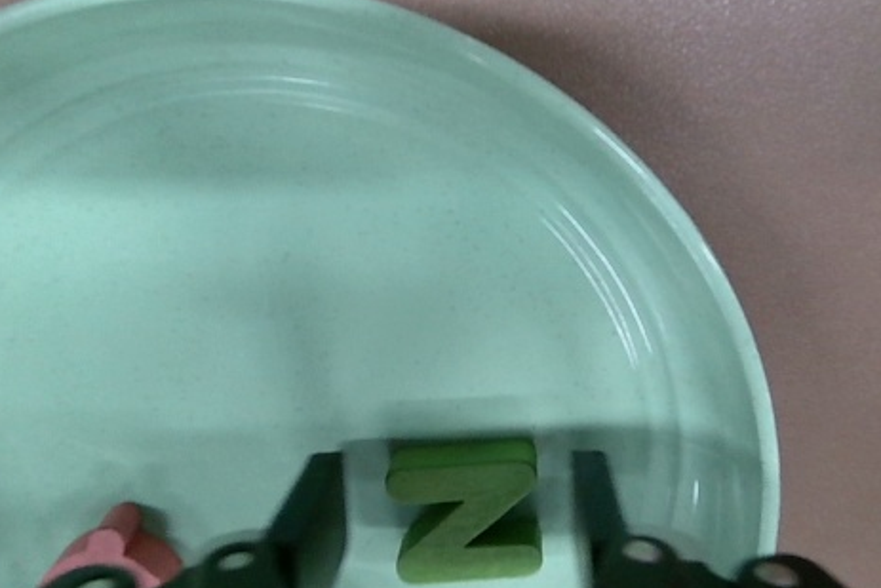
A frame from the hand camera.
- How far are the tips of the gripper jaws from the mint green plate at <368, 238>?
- approximately 0.06 m
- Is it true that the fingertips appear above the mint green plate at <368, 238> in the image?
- no
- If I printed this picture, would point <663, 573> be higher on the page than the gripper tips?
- no
